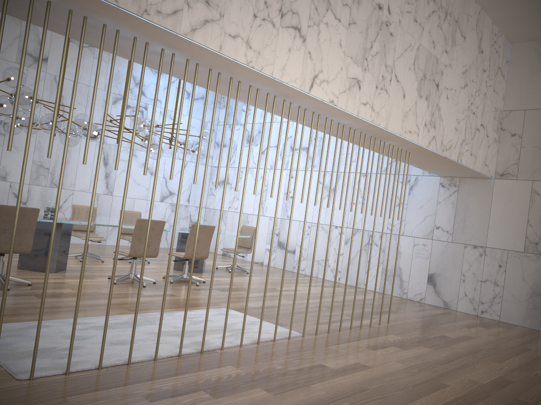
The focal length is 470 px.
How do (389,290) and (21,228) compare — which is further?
(389,290)

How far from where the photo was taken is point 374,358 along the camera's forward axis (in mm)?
4716

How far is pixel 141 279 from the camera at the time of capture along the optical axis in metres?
3.62

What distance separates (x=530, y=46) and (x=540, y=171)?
227 cm

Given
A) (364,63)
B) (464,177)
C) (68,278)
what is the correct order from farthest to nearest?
1. (464,177)
2. (68,278)
3. (364,63)

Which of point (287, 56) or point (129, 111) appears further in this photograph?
point (129, 111)

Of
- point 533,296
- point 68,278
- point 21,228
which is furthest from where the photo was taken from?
point 533,296

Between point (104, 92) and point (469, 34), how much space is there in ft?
26.9

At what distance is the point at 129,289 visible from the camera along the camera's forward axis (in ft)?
21.5

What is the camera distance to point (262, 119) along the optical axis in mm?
12708

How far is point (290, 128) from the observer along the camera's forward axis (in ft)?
39.3

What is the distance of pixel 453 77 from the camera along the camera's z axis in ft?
22.5

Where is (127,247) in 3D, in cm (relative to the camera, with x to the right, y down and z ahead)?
(-365, 114, 1192)

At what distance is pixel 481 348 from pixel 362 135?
3067 mm

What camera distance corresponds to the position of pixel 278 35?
4.12 m

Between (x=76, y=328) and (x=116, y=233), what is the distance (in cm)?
788

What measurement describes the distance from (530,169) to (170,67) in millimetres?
6920

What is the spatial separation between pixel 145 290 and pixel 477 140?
5769mm

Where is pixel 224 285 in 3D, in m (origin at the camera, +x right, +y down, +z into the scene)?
(-0.79, 1.42, 7.98)

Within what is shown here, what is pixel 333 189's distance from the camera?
35.7 ft

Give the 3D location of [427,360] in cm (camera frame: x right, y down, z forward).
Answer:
(165, 166, 493)

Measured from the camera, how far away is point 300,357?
4407 mm
